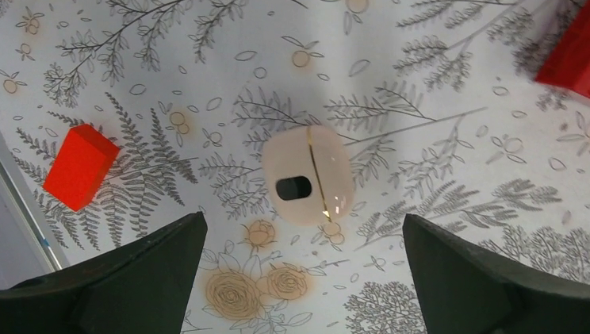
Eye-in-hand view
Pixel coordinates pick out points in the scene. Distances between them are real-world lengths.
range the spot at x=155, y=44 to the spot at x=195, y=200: 9 cm
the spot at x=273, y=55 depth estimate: 18 cm
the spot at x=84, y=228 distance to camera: 24 cm
